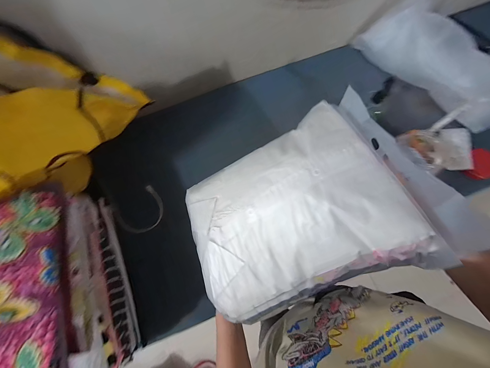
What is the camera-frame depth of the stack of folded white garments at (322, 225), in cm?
33.5
